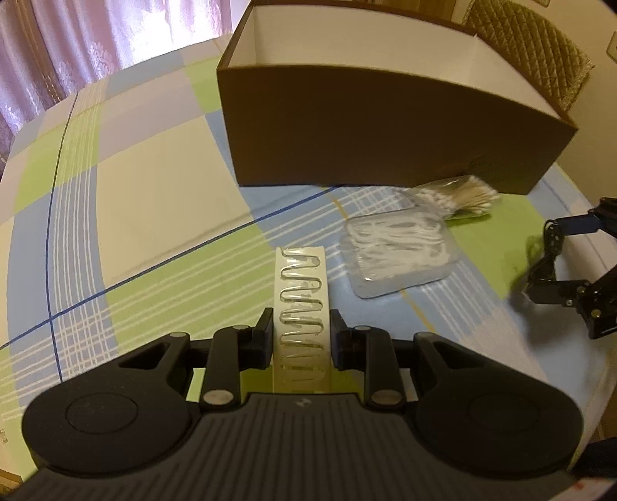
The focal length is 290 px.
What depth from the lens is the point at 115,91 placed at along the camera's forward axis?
35.2 centimetres

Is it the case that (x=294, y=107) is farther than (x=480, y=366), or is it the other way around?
(x=294, y=107)

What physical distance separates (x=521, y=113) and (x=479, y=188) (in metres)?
0.084

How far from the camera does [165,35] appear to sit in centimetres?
94.2

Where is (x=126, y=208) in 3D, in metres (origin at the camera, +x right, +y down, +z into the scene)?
(-0.172, -0.036, 0.240)

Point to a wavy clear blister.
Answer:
(303, 308)

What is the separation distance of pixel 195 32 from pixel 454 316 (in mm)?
1478

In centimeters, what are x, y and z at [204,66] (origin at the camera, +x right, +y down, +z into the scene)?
(-15.9, -28.8, 37.8)

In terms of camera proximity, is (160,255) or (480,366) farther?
(160,255)

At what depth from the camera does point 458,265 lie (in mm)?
225

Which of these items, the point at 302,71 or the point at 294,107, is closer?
the point at 302,71

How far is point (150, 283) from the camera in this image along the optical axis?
0.677 ft

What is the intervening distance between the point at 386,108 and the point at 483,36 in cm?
32.1

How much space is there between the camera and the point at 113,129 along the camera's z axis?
301mm

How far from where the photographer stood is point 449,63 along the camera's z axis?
1.149 feet

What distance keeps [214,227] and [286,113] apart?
4.36 inches

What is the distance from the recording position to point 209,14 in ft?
3.163

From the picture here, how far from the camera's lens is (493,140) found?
204 millimetres
